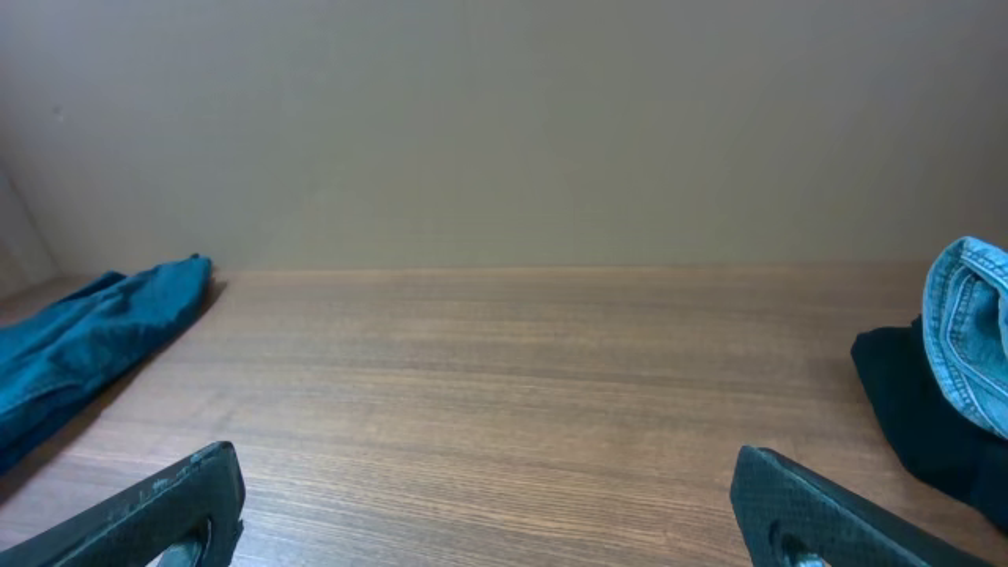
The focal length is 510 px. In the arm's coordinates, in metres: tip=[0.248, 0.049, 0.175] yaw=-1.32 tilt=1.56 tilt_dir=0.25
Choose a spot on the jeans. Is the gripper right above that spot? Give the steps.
Jeans: pixel (974, 322)
Going straight down, the gripper lands: below the picture
Offset right in the picture ≈ 0.256 m
Offset up in the picture ≈ 0.181 m
Picture right, in the arm's axes = (cos(yaw), sin(yaw)) = (cos(-1.32), sin(-1.32)) = (0.248, -0.969)
Picture up, in the arm's axes = (-sin(yaw), cos(yaw)) = (0.969, 0.248)
Move = offset right × picture right + offset up × picture up = 0.256 × (0.248, -0.969) + 0.181 × (0.969, 0.248) = (0.239, -0.203) m
New position = tip + move = (0.248, 0.049) + (0.239, -0.203) = (0.487, -0.154) m
Distance to move = √(0.239² + (-0.203)²) = 0.314 m
Lined up (within 0.02 m)? 0.314 ≥ 0.02, so no
